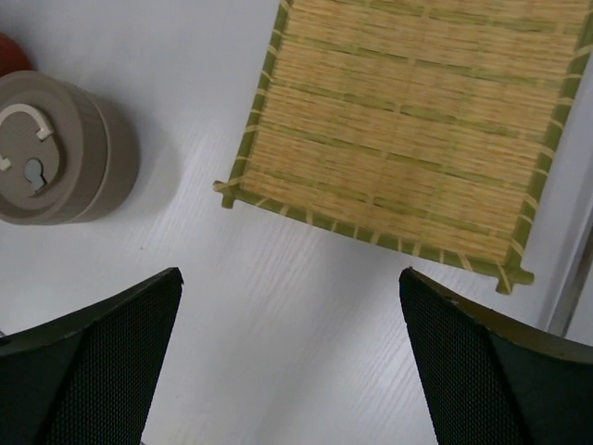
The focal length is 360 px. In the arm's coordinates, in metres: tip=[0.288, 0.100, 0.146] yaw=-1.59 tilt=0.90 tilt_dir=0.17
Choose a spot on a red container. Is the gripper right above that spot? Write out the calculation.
Red container: at (13, 57)
Where the gripper would land: (329, 252)
Error right in the image ≈ -0.281 m
Error up in the image ≈ 0.170 m
Image right, in the arm's axes = (cos(yaw), sin(yaw)) = (cos(-1.59), sin(-1.59)) = (-0.019, -1.000)
Image up, in the arm's axes = (-sin(yaw), cos(yaw)) = (1.000, -0.019)
Move = error right × image right + error up × image up = -0.281 × (-0.019, -1.000) + 0.170 × (1.000, -0.019) = (0.175, 0.278) m
Target = tip + move = (0.288, 0.100) + (0.175, 0.278) = (0.463, 0.378) m
Distance to move = √(0.175² + 0.278²) = 0.328 m
Lined up (within 0.02 m)? 0.328 ≥ 0.02, so no
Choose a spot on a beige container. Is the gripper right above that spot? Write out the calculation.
Beige container: at (69, 147)
Where the gripper would land: (329, 252)
Error right in the image ≈ -0.186 m
Error up in the image ≈ 0.077 m
Image right, in the arm's axes = (cos(yaw), sin(yaw)) = (cos(-1.59), sin(-1.59)) = (-0.019, -1.000)
Image up, in the arm's axes = (-sin(yaw), cos(yaw)) = (1.000, -0.019)
Move = error right × image right + error up × image up = -0.186 × (-0.019, -1.000) + 0.077 × (1.000, -0.019) = (0.081, 0.185) m
Target = tip + move = (0.288, 0.100) + (0.081, 0.185) = (0.369, 0.285) m
Distance to move = √(0.081² + 0.185²) = 0.202 m
Lined up (within 0.02 m)? 0.202 ≥ 0.02, so no
